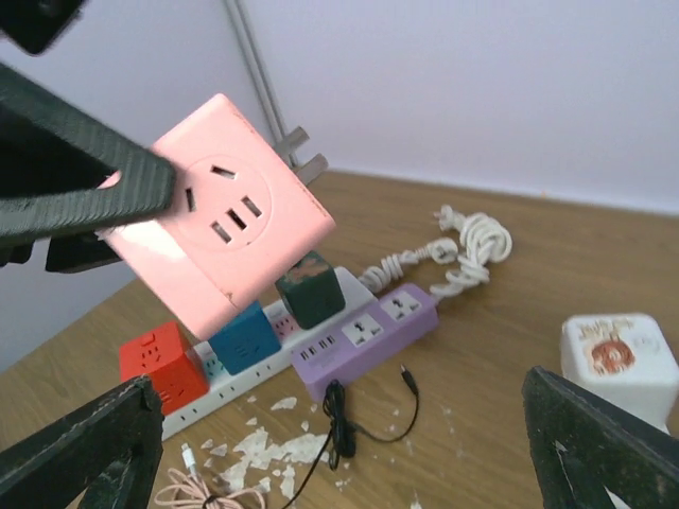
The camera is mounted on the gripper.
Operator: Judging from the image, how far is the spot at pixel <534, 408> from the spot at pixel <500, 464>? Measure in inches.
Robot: 11 inches
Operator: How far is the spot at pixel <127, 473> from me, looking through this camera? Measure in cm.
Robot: 8 centimeters
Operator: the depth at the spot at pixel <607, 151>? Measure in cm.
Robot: 51 centimeters
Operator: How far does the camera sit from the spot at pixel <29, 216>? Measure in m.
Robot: 0.11 meters
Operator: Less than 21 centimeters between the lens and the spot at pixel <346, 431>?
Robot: No
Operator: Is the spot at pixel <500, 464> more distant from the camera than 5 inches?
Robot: Yes
